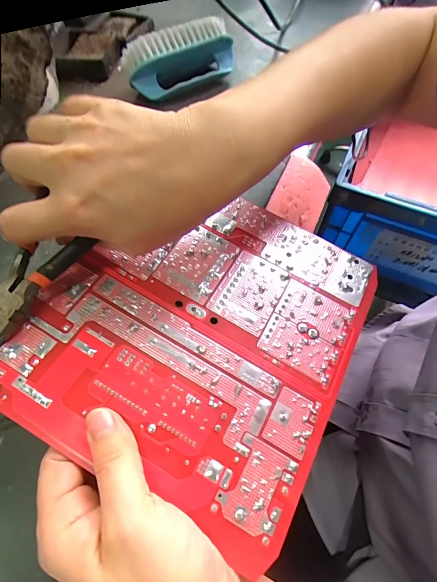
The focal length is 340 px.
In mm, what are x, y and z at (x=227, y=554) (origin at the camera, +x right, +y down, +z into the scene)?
(4, 122, 158)

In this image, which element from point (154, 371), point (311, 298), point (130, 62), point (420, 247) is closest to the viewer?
point (154, 371)

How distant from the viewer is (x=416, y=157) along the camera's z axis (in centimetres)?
76.1

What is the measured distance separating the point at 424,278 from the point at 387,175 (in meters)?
0.314

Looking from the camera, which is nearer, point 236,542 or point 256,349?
point 236,542

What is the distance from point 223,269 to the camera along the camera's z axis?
0.230m

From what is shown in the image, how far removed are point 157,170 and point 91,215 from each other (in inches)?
1.55

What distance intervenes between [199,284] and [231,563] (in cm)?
14.6

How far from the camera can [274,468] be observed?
17.7 centimetres

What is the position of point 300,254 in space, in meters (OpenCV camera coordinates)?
(0.058, -0.026, 0.244)

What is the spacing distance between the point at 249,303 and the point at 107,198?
106mm

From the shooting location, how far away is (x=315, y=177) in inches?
13.71

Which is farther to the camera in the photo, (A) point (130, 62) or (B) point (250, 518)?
(A) point (130, 62)

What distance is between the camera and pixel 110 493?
0.144m

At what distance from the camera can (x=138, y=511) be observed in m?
0.140

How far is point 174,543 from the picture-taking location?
0.138 metres

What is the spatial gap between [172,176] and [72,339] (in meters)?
0.105

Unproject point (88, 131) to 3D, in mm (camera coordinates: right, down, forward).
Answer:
(-65, -79, 170)

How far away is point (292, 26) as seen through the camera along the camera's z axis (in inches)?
18.01

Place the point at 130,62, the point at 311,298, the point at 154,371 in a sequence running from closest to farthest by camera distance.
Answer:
the point at 154,371 → the point at 311,298 → the point at 130,62

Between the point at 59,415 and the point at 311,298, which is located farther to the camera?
the point at 311,298

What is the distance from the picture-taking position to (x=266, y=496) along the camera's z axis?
0.171m

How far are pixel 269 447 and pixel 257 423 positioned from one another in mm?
13
